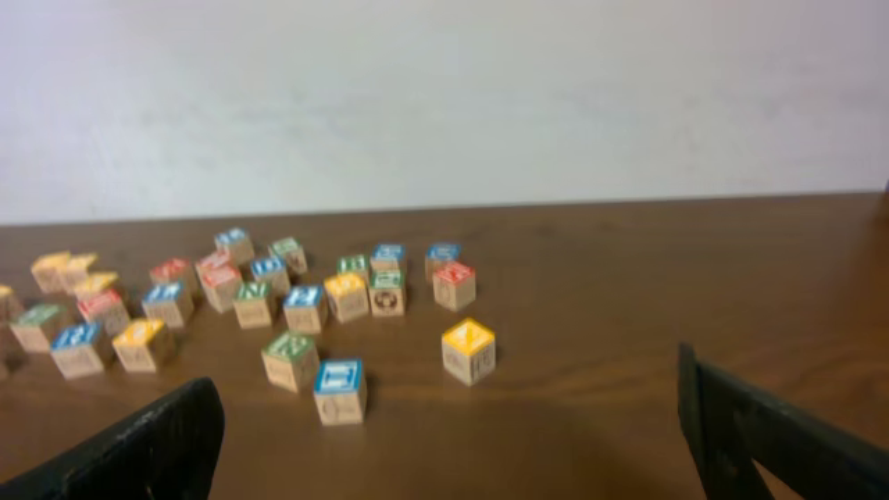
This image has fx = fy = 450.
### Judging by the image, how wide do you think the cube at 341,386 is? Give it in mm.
34mm.

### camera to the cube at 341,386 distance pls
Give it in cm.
30.5cm.

